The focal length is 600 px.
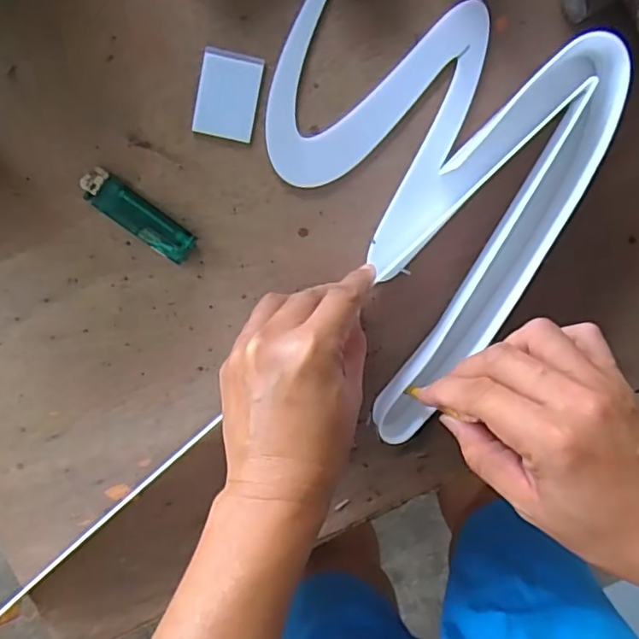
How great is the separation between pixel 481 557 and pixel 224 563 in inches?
15.98

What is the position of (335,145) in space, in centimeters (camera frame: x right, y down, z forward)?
(1.1, -11.7, 40.2)

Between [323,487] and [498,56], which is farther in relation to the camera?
[498,56]

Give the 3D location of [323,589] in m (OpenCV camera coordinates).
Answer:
(0.004, 0.294, 0.655)

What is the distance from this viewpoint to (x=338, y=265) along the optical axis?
414 mm

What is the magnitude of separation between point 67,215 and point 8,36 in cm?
11.9

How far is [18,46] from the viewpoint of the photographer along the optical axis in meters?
0.39

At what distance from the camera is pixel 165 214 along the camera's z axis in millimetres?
400

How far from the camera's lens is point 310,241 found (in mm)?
411

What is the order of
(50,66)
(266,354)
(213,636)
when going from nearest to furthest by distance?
(213,636)
(266,354)
(50,66)

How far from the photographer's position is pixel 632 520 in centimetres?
28.3

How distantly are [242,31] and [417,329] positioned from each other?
0.23 m

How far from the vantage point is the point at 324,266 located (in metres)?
0.41

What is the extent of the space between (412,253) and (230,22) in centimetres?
19.2

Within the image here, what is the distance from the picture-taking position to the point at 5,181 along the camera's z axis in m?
0.39

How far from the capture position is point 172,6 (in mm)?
385

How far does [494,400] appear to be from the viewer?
30.5 cm

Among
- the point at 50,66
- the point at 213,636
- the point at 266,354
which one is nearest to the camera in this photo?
the point at 213,636

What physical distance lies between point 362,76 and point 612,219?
0.657ft

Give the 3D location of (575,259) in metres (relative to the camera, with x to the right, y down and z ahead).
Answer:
(0.182, -0.043, 0.427)

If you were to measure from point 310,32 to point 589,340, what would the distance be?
0.850 feet
